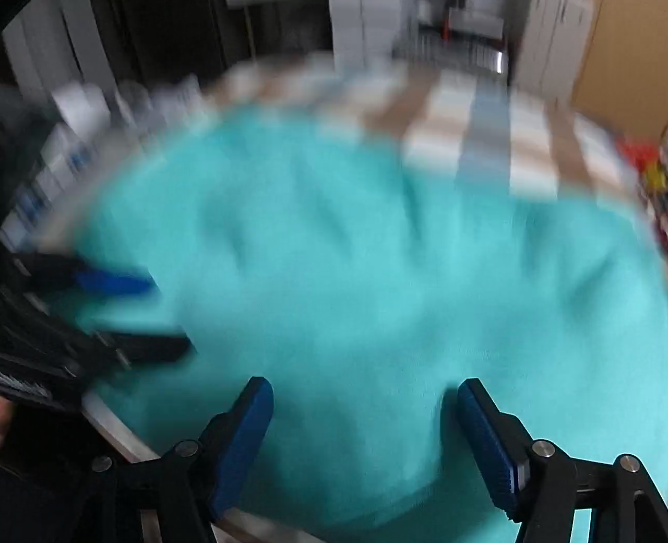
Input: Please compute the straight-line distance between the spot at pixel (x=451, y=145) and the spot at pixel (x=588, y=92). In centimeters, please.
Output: 172.2 cm
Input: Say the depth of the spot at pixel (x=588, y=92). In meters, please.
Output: 1.153 m
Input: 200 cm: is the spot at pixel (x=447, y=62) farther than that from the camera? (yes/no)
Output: no
